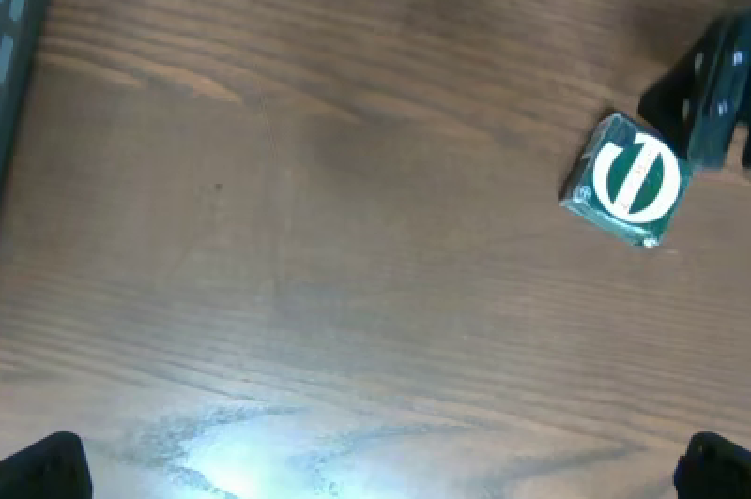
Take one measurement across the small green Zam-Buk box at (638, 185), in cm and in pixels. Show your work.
Real size ~ 6.6 cm
Edge pixels: (583, 155), (677, 207)
Apparent size = sqrt((677 - 583)**2 + (207 - 155)**2) = 107 px
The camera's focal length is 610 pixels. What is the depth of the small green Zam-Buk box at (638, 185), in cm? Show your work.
Depth = focal length * real size / apparent size = 610 * 6.6 / 107 = 37.6 cm
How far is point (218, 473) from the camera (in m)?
0.364
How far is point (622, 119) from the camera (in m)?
0.382
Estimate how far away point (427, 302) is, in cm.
38.2
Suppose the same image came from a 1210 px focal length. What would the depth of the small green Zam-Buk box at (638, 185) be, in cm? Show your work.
Depth = focal length * real size / apparent size = 1210 * 6.6 / 107 = 74.6 cm
